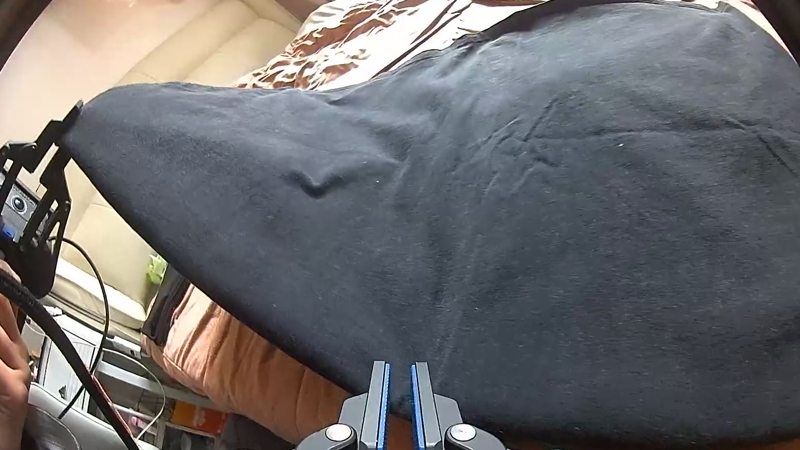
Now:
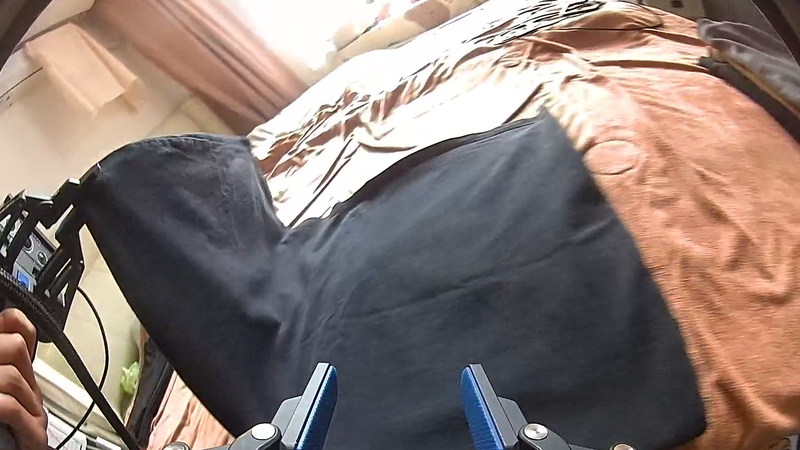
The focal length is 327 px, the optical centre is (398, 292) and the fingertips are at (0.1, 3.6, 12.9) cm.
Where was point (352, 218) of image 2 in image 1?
[496, 47]
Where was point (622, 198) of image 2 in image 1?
out of view
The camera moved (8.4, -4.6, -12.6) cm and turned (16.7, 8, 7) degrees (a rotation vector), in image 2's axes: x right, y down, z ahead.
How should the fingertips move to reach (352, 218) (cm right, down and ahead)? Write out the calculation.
Same point in image 1: (496, 47)
Lens distortion: too large to triangulate
Depth ≈ 36.4 cm
Right of the camera ≈ -5.3 cm
Down from the camera ≈ -8.5 cm
From the fingertips = (right, down, depth) - fingertips = (-5.3, -8.5, 36.4) - (0.1, 3.6, 12.9) = (-5.4, -12.1, 23.5) cm
Between the fingers? no
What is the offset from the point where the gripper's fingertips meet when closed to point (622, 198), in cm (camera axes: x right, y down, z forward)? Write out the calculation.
Same point in image 1: out of view, so can't triangulate
Depth ≈ 18.1 cm
Right of the camera ≈ 15.6 cm
Down from the camera ≈ -6.6 cm
From the fingertips = (right, down, depth) - fingertips = (15.6, -6.6, 18.1) - (0.1, 3.6, 12.9) = (15.5, -10.2, 5.2) cm
Between the fingers? no
